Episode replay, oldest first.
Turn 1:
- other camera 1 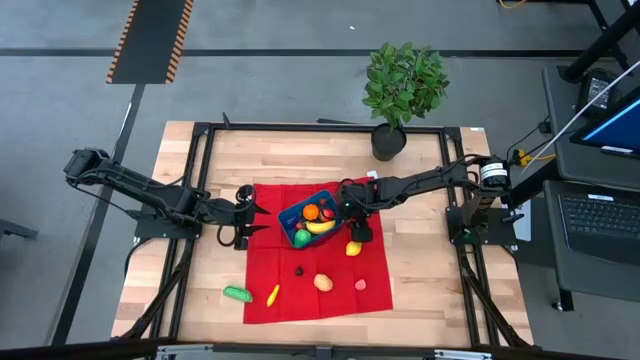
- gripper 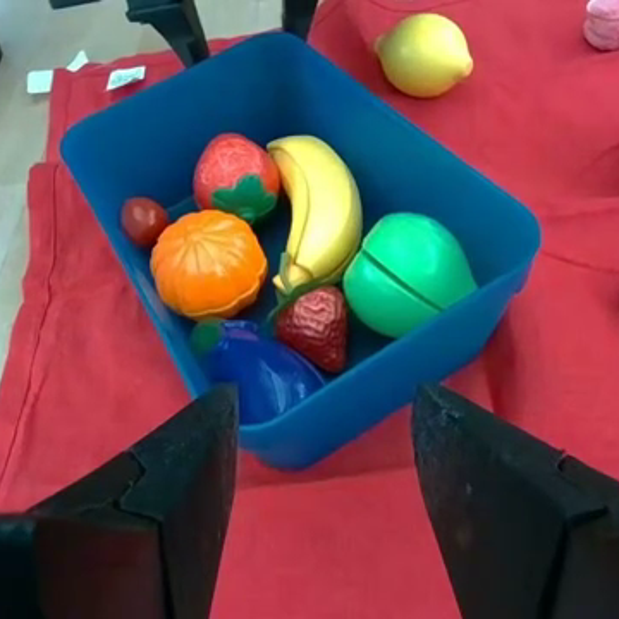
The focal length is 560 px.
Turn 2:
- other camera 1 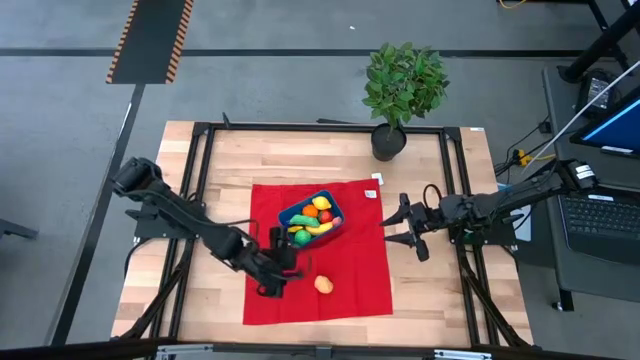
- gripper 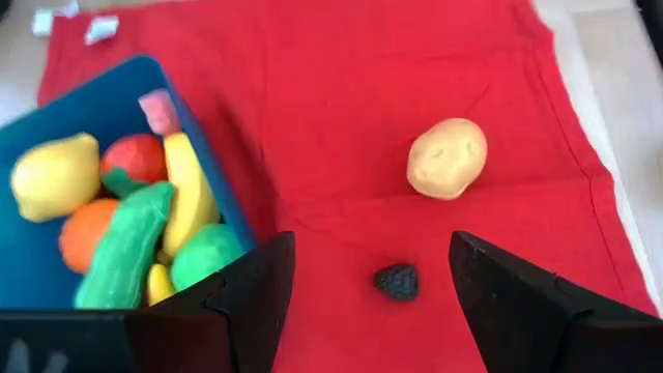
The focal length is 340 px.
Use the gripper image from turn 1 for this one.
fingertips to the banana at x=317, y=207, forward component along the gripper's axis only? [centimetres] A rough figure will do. 16 centimeters
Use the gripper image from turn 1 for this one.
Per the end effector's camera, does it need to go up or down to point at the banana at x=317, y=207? up
